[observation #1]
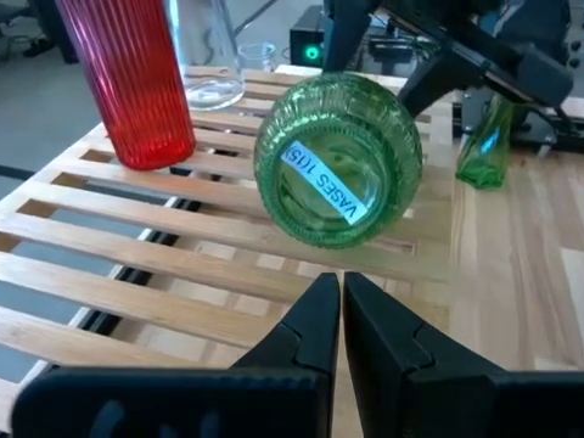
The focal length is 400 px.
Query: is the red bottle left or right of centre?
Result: Left.
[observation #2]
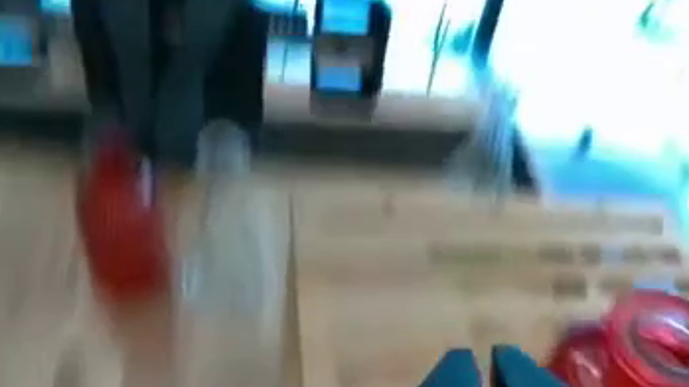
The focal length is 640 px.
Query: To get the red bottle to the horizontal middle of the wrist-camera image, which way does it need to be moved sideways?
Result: Right.
